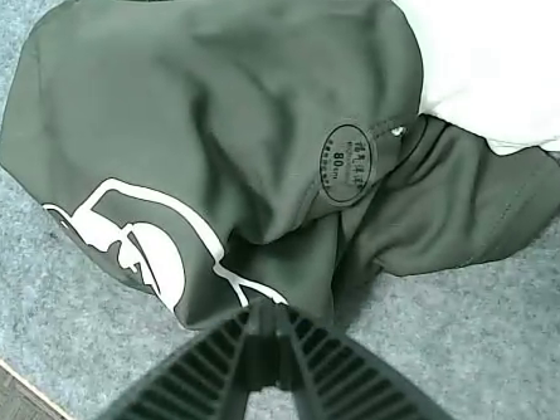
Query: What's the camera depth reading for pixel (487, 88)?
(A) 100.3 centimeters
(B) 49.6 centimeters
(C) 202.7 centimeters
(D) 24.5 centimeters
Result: D
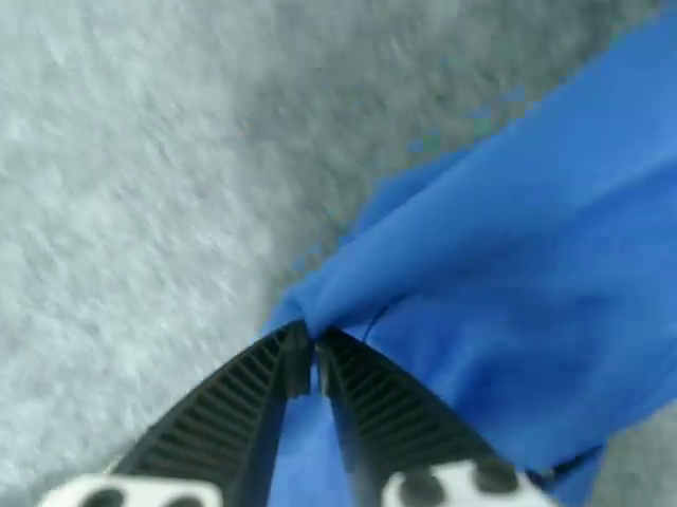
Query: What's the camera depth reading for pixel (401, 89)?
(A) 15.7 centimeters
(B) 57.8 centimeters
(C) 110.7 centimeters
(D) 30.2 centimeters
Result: A
